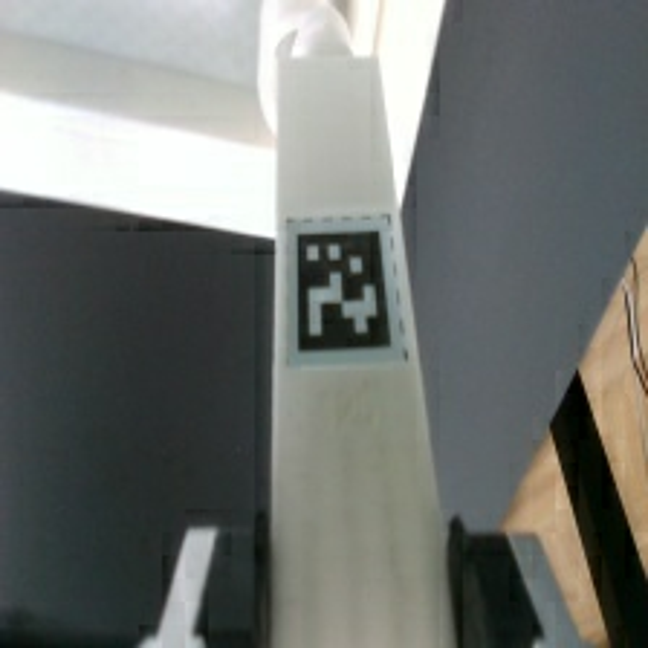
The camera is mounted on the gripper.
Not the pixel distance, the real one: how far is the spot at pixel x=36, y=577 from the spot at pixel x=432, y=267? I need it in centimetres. 33.4cm
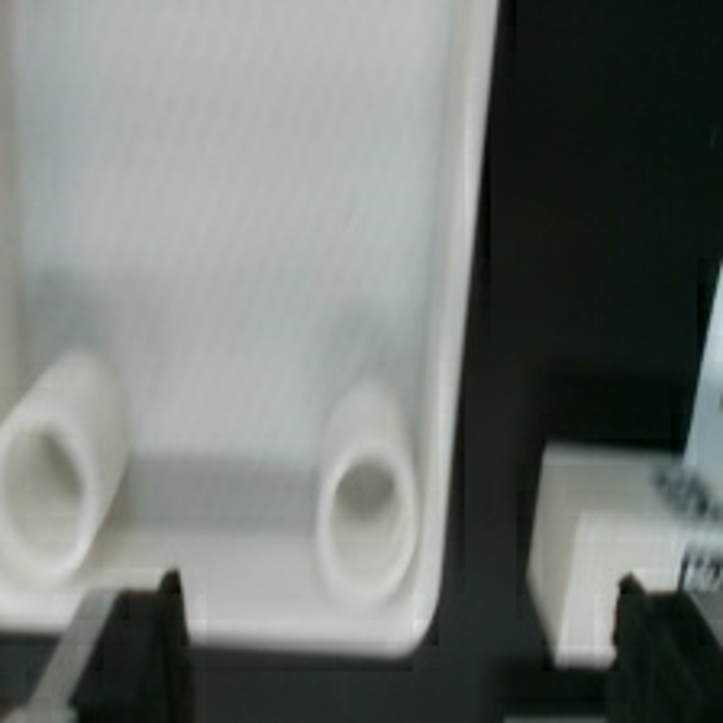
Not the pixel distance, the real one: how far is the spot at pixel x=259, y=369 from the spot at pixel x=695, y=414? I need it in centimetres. 17.0cm
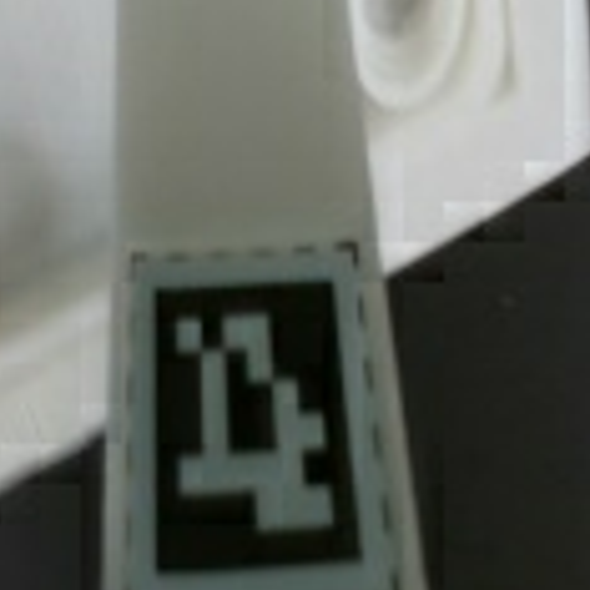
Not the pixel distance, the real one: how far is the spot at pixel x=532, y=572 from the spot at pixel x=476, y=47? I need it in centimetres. 14.9cm
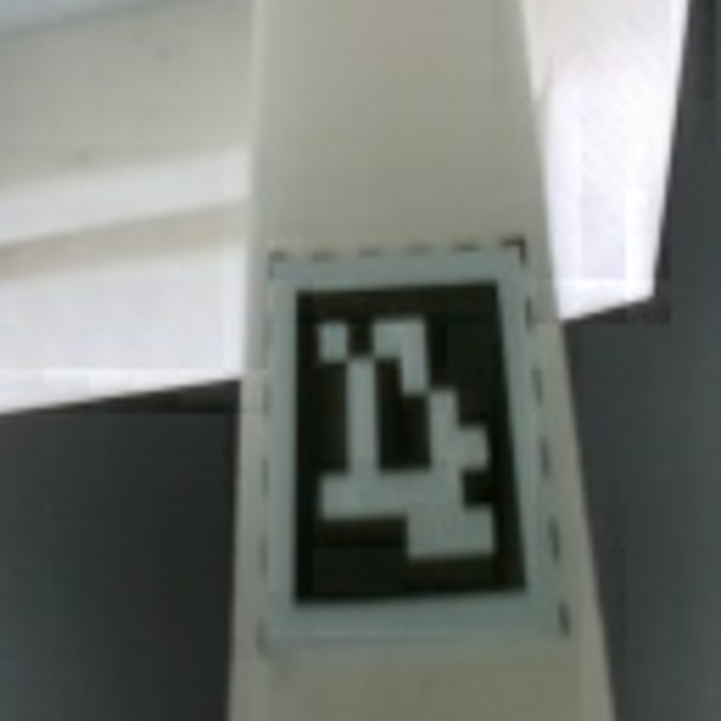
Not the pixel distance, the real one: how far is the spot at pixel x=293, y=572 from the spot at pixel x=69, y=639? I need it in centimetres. 21.2cm
